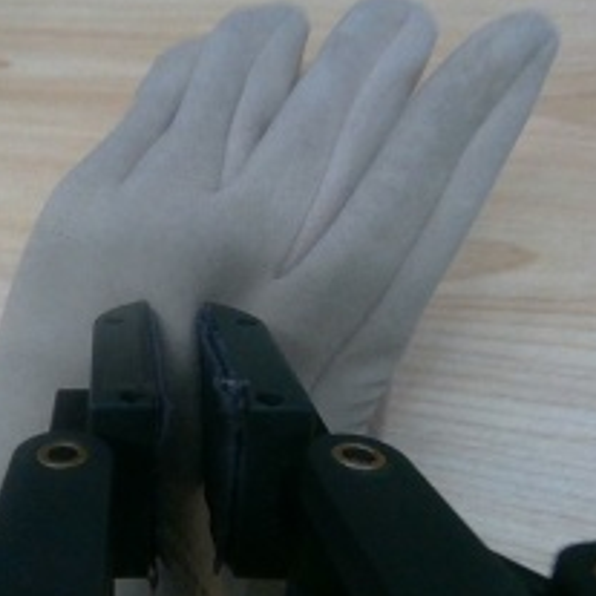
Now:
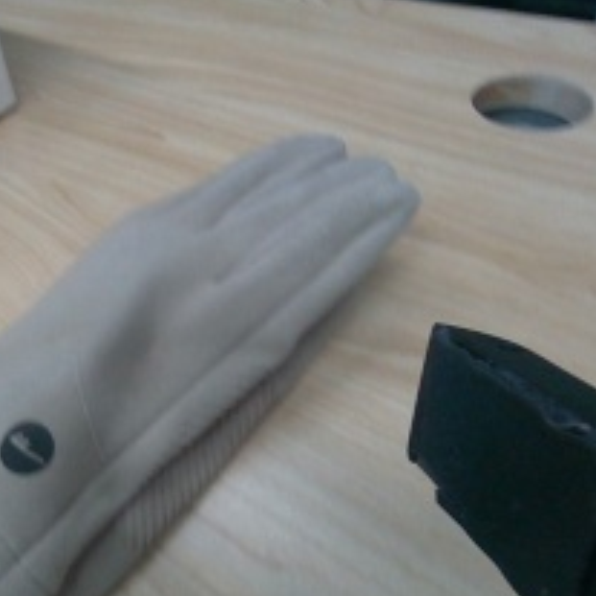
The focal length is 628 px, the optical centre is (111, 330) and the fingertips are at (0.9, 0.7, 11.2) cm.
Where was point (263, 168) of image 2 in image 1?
[238, 62]
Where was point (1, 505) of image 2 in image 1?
out of view
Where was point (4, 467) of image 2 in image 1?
out of view
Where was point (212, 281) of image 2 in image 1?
[272, 276]
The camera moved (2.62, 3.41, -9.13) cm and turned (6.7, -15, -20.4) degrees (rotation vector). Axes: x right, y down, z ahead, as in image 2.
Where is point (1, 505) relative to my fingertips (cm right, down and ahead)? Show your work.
Same point in image 1: out of view, so can't triangulate
Depth ≈ 16.4 cm
Right of the camera = (x - centre x) · depth / focal length = (1 - 111) · 16.4 / 628 = -2.9 cm
Down from the camera = (y - centre y) · depth / focal length = (505 - 330) · 16.4 / 628 = 4.6 cm
Offset = (right, down, depth) - fingertips = (-2.9, 4.6, 16.4) - (0.9, 0.7, 11.2) = (-3.8, 3.9, 5.2) cm
Is that point where the fingertips would close? no
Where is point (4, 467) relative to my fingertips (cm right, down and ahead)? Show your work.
Same point in image 1: out of view, so can't triangulate
Depth ≈ 16.6 cm
Right of the camera = (x - centre x) · depth / focal length = (4 - 111) · 16.6 / 628 = -2.8 cm
Down from the camera = (y - centre y) · depth / focal length = (467 - 330) · 16.6 / 628 = 3.6 cm
Offset = (right, down, depth) - fingertips = (-2.8, 3.6, 16.6) - (0.9, 0.7, 11.2) = (-3.7, 2.9, 5.4) cm
Is that point where the fingertips would close? no
